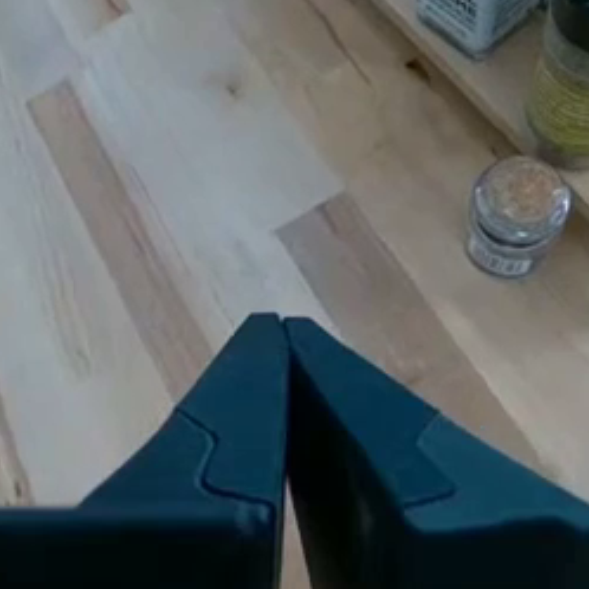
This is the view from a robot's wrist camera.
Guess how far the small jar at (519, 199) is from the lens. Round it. About 32 cm.
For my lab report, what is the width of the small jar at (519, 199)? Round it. About 4 cm.
